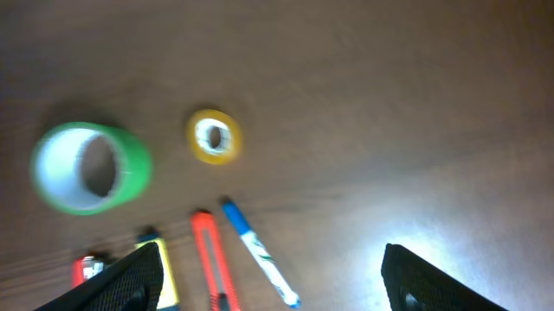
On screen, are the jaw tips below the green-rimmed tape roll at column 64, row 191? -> Yes.
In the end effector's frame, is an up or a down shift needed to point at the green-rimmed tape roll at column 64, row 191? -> Down.
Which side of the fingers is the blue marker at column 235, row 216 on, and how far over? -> 4.4 centimeters to the left.
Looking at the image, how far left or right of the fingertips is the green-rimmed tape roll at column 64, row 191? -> 21.4 centimeters to the left.
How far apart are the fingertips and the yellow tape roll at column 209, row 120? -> 22.5 centimeters.
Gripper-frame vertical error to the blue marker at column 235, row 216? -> 11.8 centimeters down.
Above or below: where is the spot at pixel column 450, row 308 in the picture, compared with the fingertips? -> Below.
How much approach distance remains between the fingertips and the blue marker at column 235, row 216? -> 18.0 centimeters.
